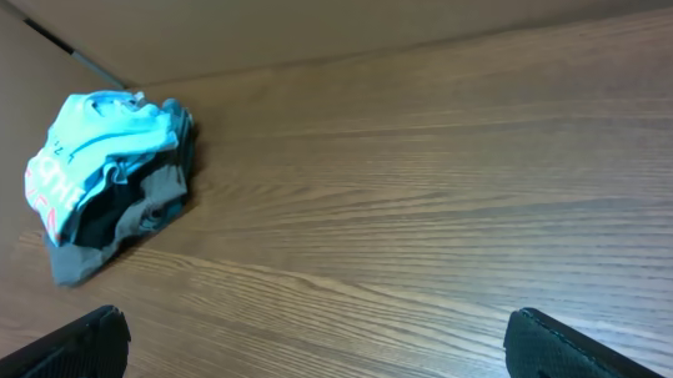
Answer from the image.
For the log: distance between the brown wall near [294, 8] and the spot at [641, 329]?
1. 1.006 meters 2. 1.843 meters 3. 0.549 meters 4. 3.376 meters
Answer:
3
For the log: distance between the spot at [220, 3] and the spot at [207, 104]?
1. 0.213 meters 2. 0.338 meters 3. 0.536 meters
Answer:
1
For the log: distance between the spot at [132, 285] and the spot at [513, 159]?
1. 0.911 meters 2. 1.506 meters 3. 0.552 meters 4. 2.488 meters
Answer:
3
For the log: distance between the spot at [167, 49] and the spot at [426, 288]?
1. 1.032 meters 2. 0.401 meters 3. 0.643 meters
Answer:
3
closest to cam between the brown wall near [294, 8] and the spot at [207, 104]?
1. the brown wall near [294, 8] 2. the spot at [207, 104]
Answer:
1
